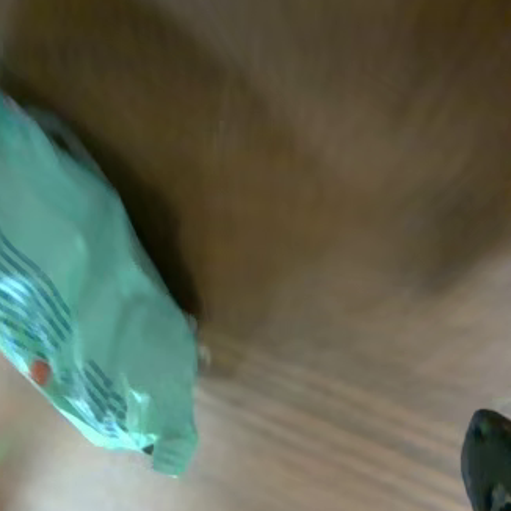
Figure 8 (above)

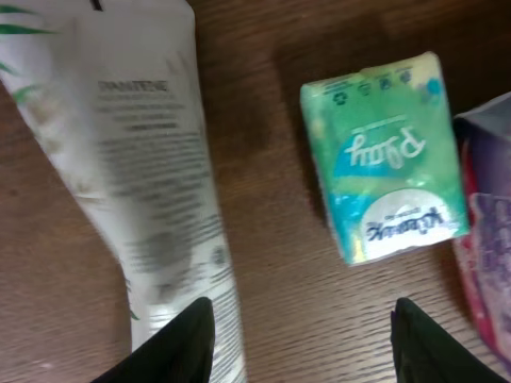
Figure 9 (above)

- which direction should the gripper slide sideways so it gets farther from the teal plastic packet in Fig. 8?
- right
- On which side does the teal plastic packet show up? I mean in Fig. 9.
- right
